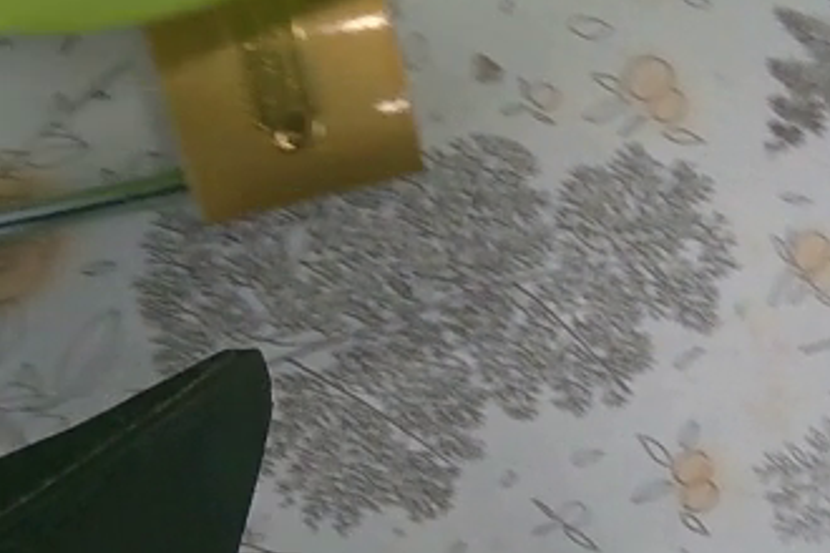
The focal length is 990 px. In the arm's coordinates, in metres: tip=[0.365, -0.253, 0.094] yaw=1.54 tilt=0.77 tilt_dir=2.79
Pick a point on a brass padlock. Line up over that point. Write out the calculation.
Brass padlock: at (287, 104)
Going straight down, the gripper lands at: (460, 291)
Gap right in the picture ≈ -0.036 m
Gap up in the picture ≈ 0.041 m
Picture right, in the arm's axes = (cos(yaw), sin(yaw)) = (cos(1.54), sin(1.54)) = (0.031, 1.000)
Picture up, in the arm's axes = (-sin(yaw), cos(yaw)) = (-1.000, 0.031)
Move = gap right · picture right + gap up · picture up = -0.036 · (0.031, 1.000) + 0.041 · (-1.000, 0.031) = (-0.042, -0.035) m
Target = tip + move = (0.365, -0.253) + (-0.042, -0.035) = (0.323, -0.288) m
Distance to move = √((-0.042)² + (-0.035)²) = 0.055 m
Already lined up (within 0.02 m)? 0.055 ≥ 0.02, so no
